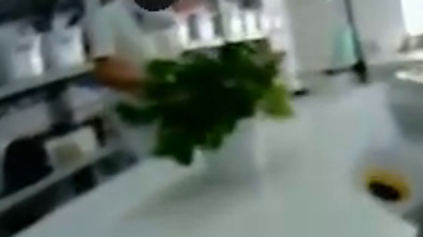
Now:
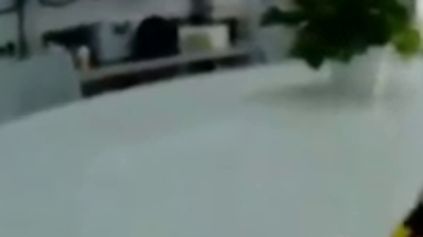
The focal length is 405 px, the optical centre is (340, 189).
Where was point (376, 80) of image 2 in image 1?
[255, 154]
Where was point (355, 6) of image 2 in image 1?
[209, 83]
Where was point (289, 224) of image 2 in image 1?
out of view
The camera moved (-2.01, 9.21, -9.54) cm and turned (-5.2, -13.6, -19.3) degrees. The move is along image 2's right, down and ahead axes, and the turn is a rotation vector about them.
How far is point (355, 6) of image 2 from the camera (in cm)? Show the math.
Same point in image 1: (209, 83)
Lens distortion: too large to triangulate
Depth by eye: about 86.4 cm
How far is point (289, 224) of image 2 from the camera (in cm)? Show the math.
Same point in image 1: out of view, so can't triangulate
Depth by eye: about 40.8 cm
